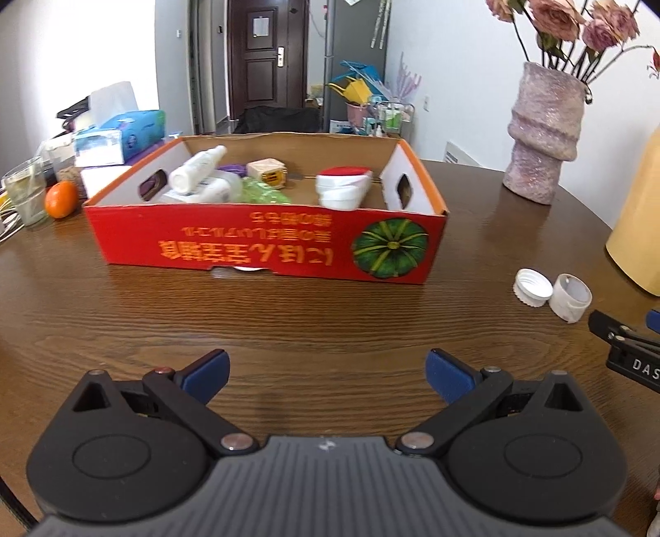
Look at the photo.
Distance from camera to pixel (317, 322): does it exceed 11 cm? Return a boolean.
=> True
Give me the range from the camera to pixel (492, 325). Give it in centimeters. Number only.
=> 22.9
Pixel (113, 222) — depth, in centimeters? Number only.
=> 23.0
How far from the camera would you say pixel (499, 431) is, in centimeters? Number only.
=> 5.7
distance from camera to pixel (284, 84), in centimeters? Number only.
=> 383.2
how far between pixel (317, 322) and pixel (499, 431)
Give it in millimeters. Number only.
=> 177
